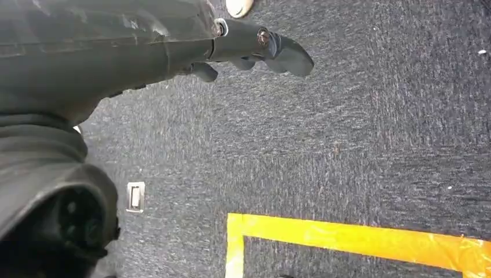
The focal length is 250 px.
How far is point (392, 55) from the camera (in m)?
0.56
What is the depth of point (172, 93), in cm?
94.8
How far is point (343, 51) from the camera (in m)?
0.62
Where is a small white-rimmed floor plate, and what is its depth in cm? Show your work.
Position in the image: (135, 204)
Opposite edges: (135, 212), (136, 182)
Apparent size = √((136 − 135)² + (212 − 182)²) = 30 px
Physical size ≈ 11.7 cm
Distance from the camera = focal length × physical size / apparent size = 250 × 11.7 / 30 = 97.5 cm
